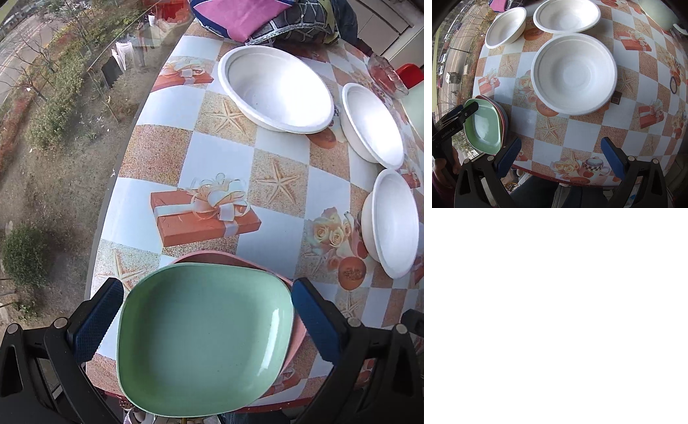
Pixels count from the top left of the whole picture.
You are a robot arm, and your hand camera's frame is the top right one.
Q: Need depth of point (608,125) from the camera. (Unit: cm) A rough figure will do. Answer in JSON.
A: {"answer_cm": 17}
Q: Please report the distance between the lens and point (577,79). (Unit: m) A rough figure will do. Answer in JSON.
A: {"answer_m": 0.17}
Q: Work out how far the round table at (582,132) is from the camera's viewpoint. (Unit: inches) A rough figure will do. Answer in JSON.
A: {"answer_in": 7}
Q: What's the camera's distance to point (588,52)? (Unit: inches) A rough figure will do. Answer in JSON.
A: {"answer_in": 6}
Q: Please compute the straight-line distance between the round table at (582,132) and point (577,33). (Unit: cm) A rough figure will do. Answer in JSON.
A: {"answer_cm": 18}
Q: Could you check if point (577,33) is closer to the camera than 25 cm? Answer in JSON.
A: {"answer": true}
